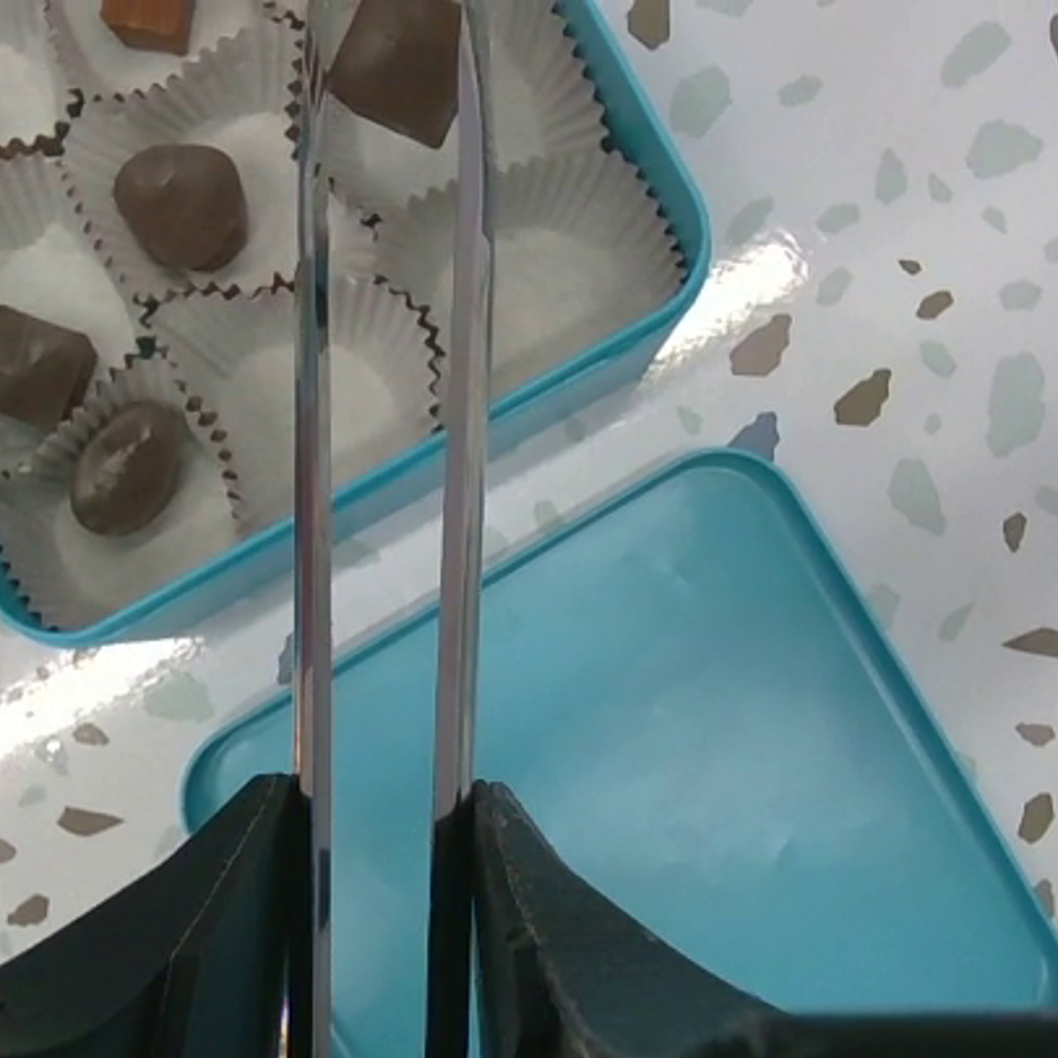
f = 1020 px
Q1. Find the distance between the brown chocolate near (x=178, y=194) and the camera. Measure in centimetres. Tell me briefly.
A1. It's roughly 26 centimeters from the lens.

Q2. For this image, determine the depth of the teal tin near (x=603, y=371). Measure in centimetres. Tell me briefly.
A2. I'd estimate 23 centimeters.

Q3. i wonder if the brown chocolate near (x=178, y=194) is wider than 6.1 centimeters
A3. no

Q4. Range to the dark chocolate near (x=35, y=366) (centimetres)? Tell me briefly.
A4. Estimated at 26 centimeters.

